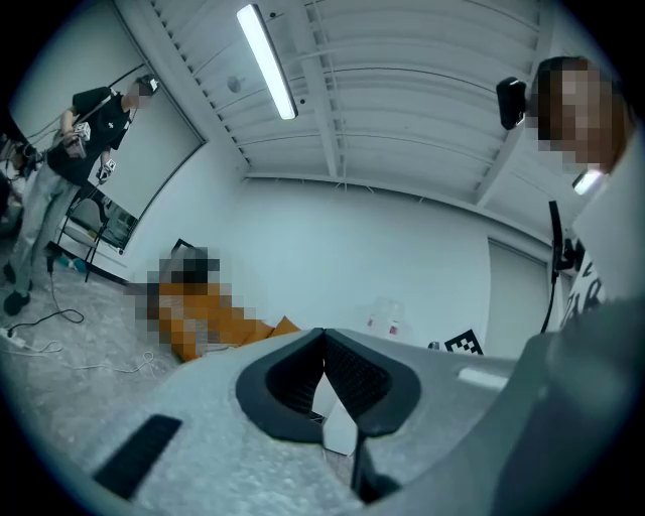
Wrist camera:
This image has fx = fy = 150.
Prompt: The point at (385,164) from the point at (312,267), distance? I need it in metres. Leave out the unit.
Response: 1.60

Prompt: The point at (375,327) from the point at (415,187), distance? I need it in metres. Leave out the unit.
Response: 1.74

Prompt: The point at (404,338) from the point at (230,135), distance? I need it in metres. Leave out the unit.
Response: 3.82

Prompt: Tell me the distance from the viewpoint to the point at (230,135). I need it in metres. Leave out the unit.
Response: 2.02

